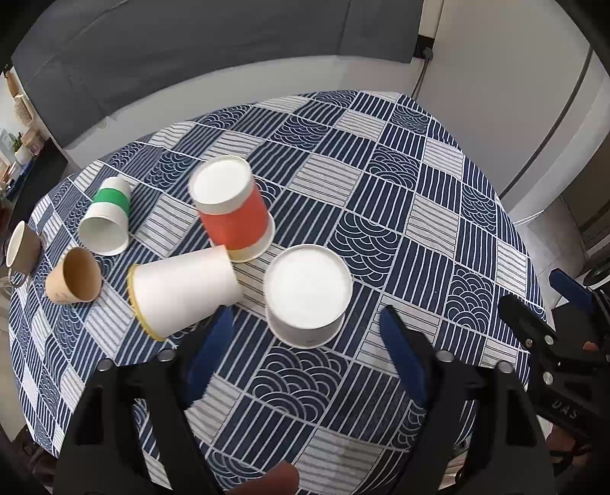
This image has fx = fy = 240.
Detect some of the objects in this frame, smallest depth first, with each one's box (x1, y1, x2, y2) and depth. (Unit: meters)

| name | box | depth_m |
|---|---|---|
| white paper cup | [264, 244, 353, 349] | 0.135 |
| white paper cup | [127, 246, 241, 340] | 0.156 |
| red and white cup | [188, 155, 275, 263] | 0.165 |

